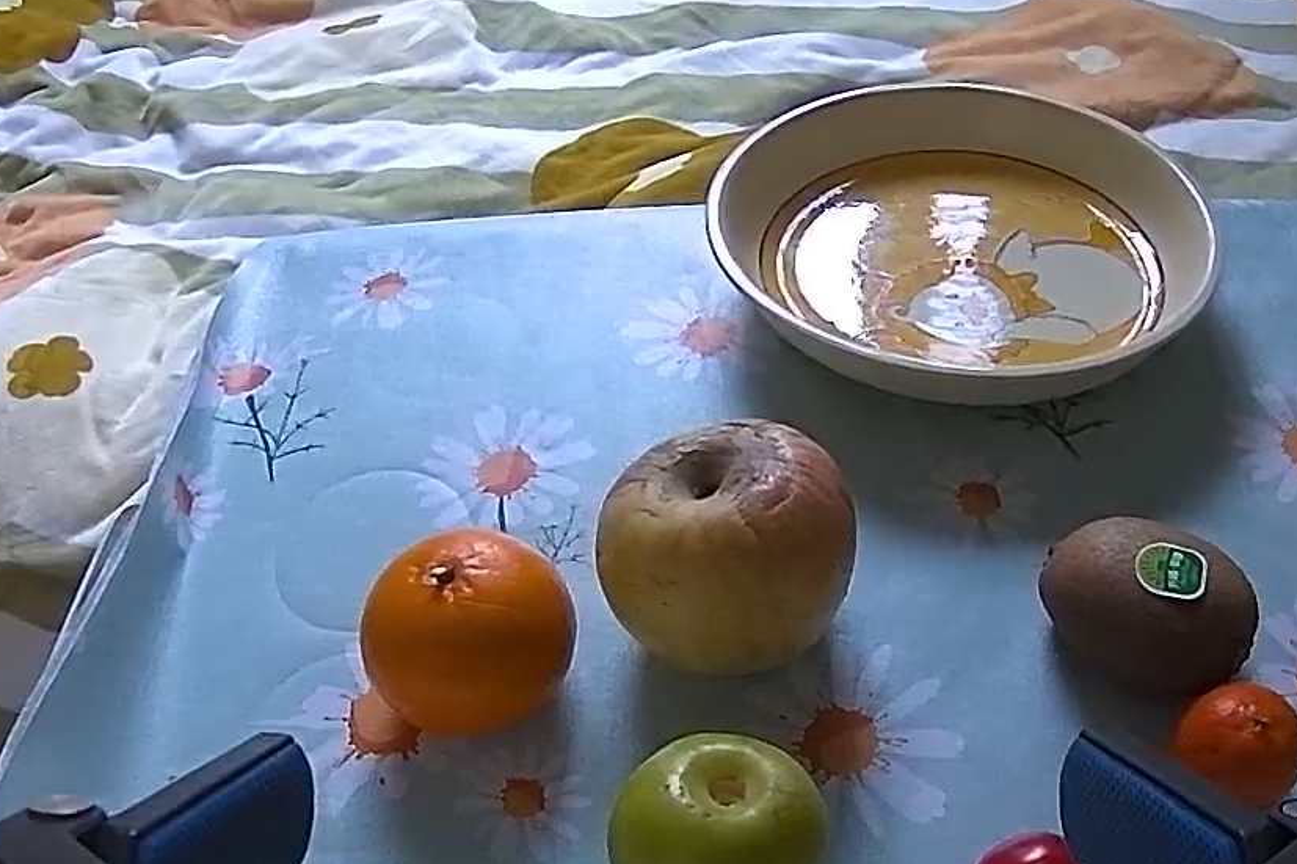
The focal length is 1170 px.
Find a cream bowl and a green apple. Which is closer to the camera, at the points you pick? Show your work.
Cream bowl: pixel (1164, 182), depth ≈ 44.7 cm
Green apple: pixel (717, 836), depth ≈ 25.6 cm
Comparison: 25.6 < 44.7
Closer: green apple
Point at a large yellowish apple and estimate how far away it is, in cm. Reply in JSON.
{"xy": [725, 548], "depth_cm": 29.8}
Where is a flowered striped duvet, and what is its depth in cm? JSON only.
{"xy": [389, 50], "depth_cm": 105.1}
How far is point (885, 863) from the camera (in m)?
0.293
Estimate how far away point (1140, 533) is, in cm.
31.5
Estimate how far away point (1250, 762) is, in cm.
27.3
